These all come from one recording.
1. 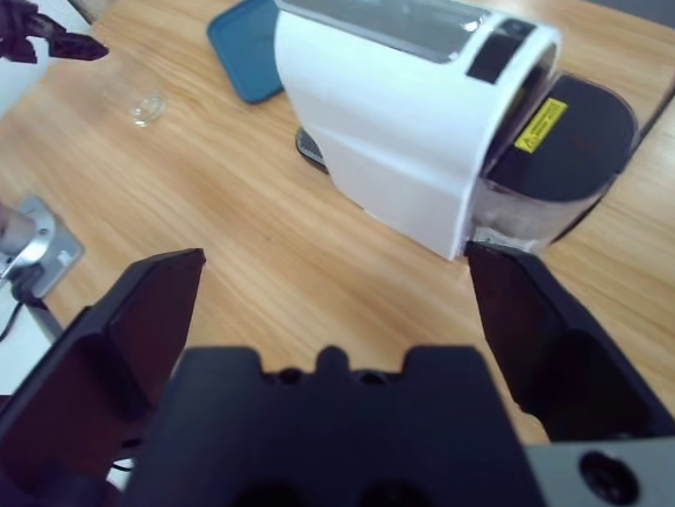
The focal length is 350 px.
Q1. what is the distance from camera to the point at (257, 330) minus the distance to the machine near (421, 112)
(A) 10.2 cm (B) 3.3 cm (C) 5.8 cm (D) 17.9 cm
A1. D

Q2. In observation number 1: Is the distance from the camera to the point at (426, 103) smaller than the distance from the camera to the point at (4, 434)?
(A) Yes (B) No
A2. B

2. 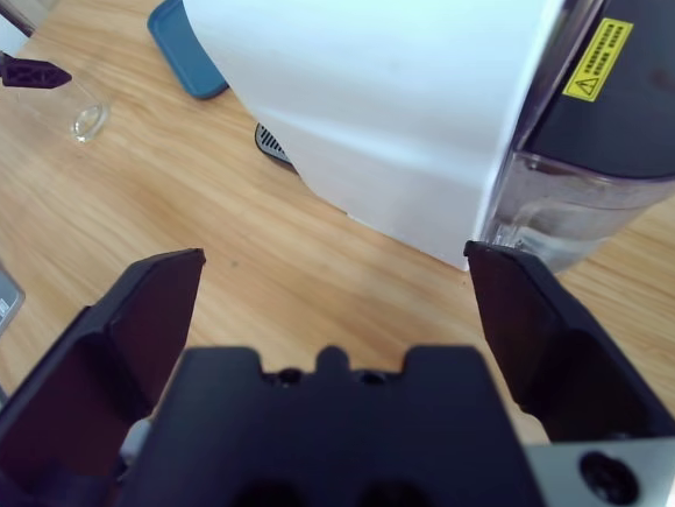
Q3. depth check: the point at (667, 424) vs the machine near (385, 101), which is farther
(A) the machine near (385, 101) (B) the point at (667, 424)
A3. A

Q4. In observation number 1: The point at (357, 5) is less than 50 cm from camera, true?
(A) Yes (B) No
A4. A

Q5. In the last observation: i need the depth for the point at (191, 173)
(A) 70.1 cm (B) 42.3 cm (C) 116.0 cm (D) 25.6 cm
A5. B

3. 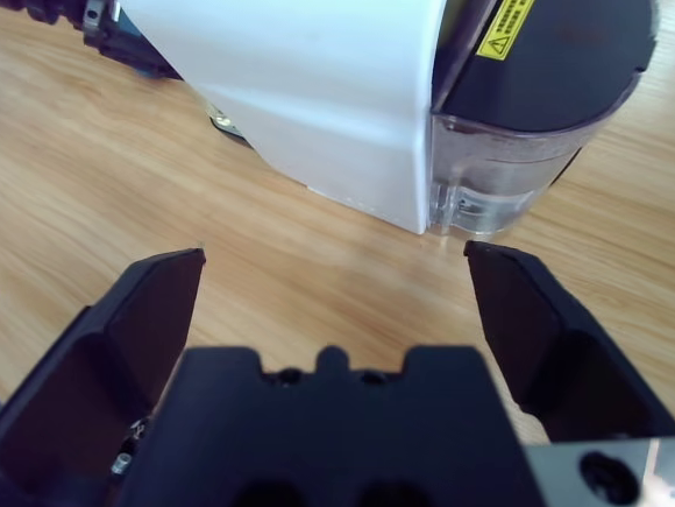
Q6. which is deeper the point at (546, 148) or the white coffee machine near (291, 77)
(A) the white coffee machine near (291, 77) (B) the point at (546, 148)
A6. A

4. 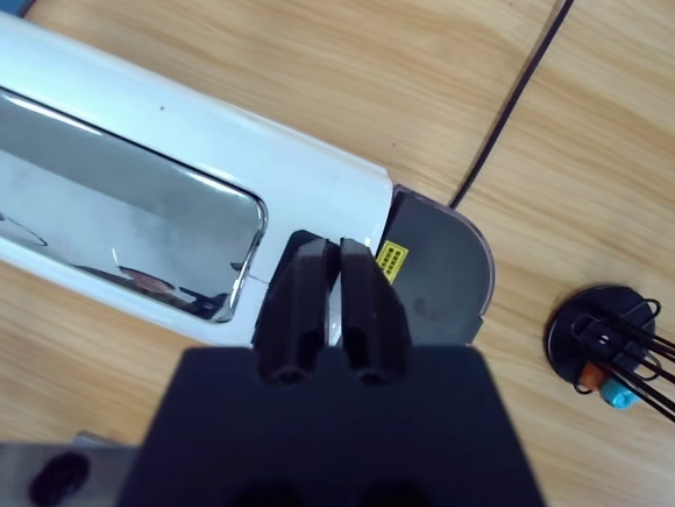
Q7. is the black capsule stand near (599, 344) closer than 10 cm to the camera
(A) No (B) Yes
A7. A

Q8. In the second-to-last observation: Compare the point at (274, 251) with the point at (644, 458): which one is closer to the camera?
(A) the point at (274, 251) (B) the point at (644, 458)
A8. B

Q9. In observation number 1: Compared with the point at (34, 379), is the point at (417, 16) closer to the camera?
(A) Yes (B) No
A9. B

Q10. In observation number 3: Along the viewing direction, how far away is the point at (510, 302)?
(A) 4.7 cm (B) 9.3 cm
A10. B

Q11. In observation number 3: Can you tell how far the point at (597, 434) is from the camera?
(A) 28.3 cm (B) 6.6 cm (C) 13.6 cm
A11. B

